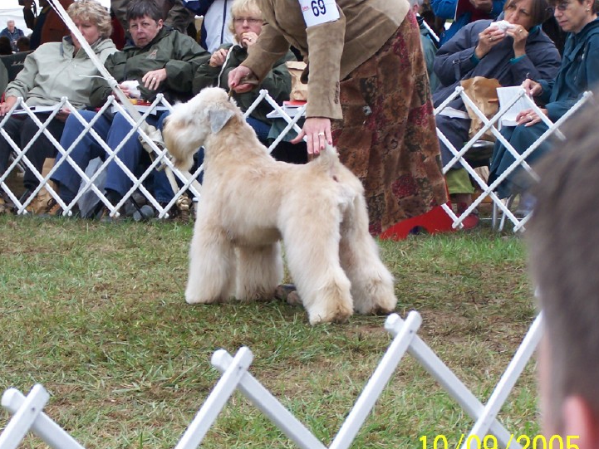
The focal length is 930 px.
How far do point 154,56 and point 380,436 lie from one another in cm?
455

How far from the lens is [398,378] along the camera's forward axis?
2829mm

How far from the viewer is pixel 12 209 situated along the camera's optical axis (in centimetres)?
688

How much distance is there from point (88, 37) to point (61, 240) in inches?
82.3

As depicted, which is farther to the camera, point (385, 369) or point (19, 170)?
point (19, 170)

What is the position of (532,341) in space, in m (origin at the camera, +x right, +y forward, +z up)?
(0.50, 2.03, -0.25)

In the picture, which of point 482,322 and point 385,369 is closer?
point 385,369

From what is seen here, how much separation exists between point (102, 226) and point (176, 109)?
6.93 feet

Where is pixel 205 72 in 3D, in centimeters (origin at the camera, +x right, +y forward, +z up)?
(-62, 614, 101)

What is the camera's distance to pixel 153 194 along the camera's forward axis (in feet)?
20.6

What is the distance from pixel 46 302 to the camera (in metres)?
3.77

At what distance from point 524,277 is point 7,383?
2367mm

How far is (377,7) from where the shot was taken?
11.2 feet

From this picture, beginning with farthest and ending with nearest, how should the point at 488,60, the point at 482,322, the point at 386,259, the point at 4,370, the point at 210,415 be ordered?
1. the point at 488,60
2. the point at 386,259
3. the point at 482,322
4. the point at 4,370
5. the point at 210,415

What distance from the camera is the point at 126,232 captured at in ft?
18.1

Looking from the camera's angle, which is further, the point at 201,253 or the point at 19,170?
the point at 19,170

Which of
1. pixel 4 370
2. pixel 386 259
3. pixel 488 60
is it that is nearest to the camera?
pixel 4 370

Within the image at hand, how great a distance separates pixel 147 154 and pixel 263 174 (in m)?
2.96

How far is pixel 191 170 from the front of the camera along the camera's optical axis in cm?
619

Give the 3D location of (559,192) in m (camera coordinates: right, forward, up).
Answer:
(0.13, 0.47, 0.02)

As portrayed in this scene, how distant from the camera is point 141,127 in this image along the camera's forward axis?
20.2 feet

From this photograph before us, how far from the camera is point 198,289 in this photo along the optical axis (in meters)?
3.71

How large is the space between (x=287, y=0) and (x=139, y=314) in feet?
4.29
